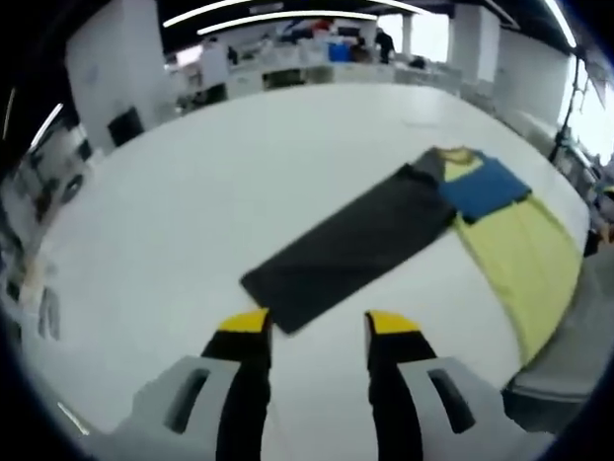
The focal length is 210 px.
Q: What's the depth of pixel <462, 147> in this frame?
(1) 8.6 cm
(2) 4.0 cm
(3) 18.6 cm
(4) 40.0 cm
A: 4
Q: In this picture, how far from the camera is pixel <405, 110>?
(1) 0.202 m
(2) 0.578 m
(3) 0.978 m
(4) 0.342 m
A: 2
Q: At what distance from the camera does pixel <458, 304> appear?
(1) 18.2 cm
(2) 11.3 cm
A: 1
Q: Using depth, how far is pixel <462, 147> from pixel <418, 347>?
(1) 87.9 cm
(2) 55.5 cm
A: 2
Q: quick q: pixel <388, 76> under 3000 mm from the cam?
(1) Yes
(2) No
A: 1
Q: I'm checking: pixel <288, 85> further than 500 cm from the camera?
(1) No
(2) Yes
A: 1
